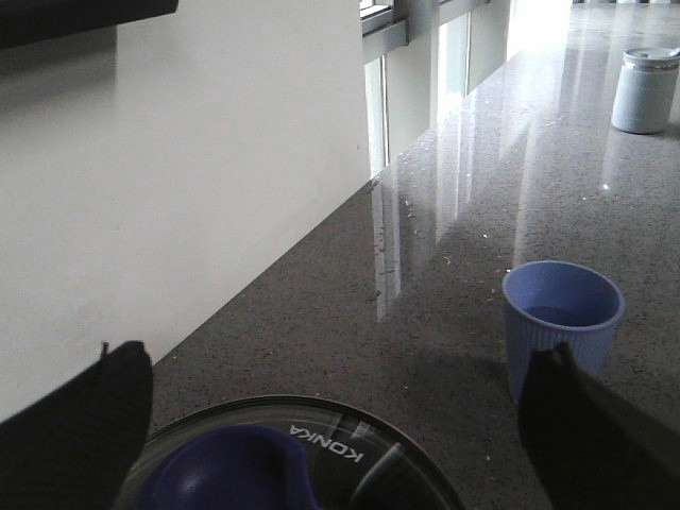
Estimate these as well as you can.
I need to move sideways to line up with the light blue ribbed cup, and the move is 180mm right.
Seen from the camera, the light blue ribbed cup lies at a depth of 425mm.
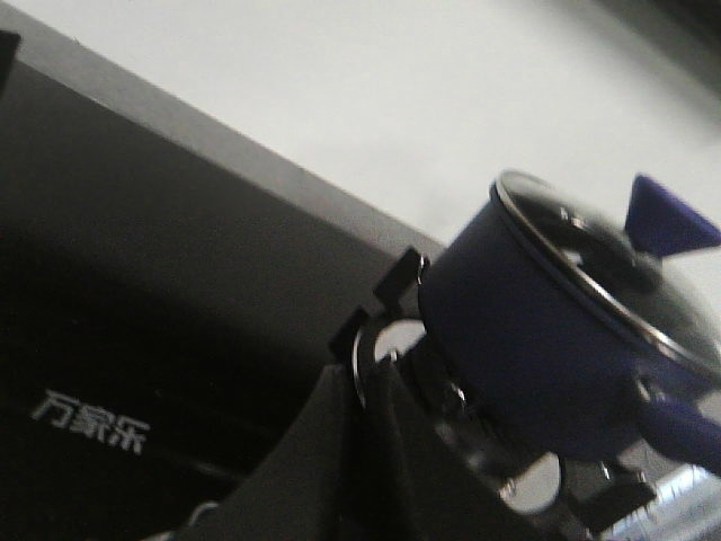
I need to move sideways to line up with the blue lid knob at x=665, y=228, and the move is 152mm right.
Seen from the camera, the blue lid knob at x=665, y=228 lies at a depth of 274mm.
